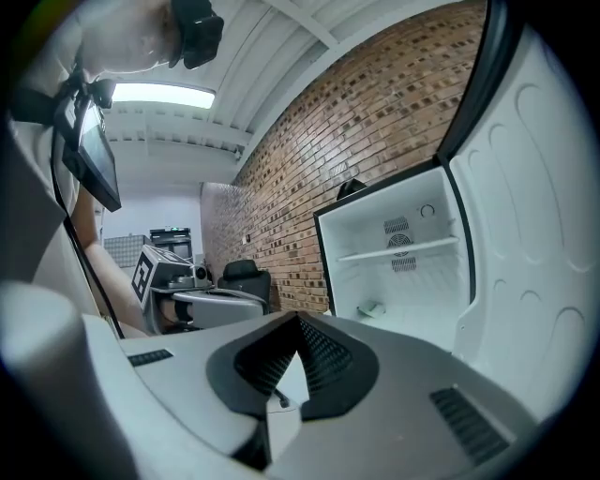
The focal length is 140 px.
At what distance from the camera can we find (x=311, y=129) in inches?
37.84

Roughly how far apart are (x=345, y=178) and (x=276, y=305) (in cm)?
135.5

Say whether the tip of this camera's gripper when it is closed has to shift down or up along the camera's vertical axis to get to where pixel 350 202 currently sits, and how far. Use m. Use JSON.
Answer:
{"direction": "up", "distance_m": 0.160}

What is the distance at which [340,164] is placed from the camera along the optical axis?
807 mm

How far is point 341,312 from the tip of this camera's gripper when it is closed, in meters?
0.432

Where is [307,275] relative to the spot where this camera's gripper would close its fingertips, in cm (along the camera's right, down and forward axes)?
(10.8, 21.9, 96.6)

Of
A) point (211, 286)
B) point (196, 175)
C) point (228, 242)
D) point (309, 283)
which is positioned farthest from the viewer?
point (228, 242)

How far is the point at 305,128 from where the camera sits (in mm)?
1010

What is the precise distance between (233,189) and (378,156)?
7.669 feet

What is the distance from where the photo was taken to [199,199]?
11.774 feet

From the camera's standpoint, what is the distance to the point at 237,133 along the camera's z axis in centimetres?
169.8

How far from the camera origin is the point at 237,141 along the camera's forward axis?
67.82 inches

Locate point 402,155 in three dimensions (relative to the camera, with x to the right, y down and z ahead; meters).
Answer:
(0.531, -0.418, 0.538)

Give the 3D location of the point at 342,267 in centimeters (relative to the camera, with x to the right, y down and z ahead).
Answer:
(17.4, 10.1, 49.7)

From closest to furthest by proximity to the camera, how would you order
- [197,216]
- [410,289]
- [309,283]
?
[410,289], [309,283], [197,216]

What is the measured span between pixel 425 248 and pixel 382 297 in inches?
10.41

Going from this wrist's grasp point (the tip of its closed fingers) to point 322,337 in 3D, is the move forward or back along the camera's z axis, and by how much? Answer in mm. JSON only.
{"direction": "back", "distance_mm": 31}

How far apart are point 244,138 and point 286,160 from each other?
114.7cm

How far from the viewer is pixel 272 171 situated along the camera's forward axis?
139.1 cm

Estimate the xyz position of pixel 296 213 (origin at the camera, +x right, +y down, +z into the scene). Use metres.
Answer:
(0.015, -0.218, 1.137)

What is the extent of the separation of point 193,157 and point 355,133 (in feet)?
7.581

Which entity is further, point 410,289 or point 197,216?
point 197,216

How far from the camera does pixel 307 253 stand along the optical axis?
1072 mm

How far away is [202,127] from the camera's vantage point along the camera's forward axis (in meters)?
1.416

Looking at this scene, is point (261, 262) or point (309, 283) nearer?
point (309, 283)

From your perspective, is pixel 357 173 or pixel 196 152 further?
pixel 196 152

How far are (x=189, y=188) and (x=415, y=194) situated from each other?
4758mm
